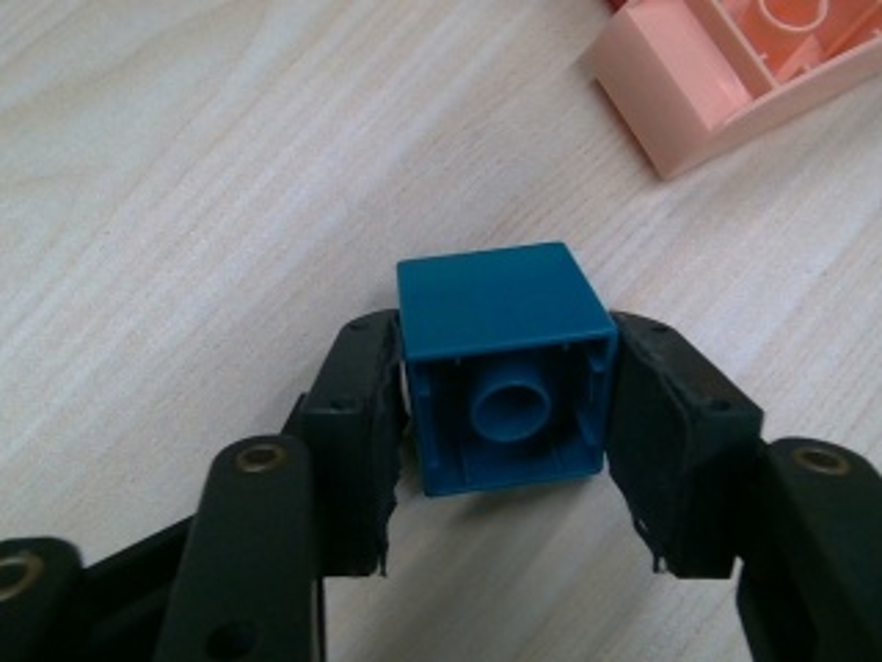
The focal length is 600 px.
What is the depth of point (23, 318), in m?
0.119
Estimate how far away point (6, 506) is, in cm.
11.1
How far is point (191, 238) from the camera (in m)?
0.123
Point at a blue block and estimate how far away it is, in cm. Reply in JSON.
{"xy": [511, 335], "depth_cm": 8.2}
